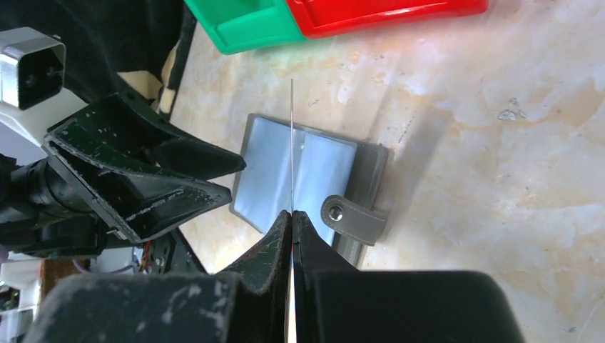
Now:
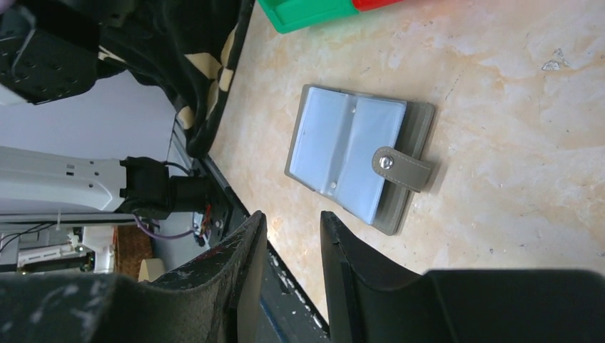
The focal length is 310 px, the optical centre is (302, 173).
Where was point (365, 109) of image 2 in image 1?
[314, 148]
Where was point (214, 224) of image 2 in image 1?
[154, 261]
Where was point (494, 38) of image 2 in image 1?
[447, 80]
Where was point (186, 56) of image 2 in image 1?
[119, 74]
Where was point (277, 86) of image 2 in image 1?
[221, 111]
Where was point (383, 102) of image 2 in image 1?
[332, 142]
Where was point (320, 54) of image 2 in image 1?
[266, 81]
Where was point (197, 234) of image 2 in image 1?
[138, 269]
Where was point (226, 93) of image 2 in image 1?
[168, 115]
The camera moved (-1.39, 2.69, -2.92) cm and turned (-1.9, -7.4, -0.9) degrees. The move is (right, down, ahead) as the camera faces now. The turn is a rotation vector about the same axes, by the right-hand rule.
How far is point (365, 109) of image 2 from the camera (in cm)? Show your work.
Same point in image 1: (314, 148)
Lens distortion: small
Without the rotation = (314, 148) rotated by (1.9, 7.4, 0.9) degrees = (355, 138)
Parallax in y = 138 - 109 = 29 px
Pixels from centre = 138 - 173 = -35 px
Depth = (focal length * move down - pixels from centre * move ahead) / parallax = (310 * 2.69 - (-35) * (-2.92)) / 29 = (833.9 - 102.2) / 29 = 731.7 / 29 = 25.2 cm
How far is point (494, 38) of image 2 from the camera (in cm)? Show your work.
Same point in image 1: (447, 80)
Lens distortion: small
Without the rotation = (447, 80) rotated by (1.9, 7.4, 0.9) degrees = (503, 64)
Parallax in y = 64 - 38 = 26 px
Pixels from centre = 64 - 173 = -109 px
Depth = (focal length * move down - pixels from centre * move ahead) / parallax = (310 * 2.69 - (-109) * (-2.92)) / 26 = (833.9 - 318.28) / 26 = 515.62 / 26 = 19.8 cm
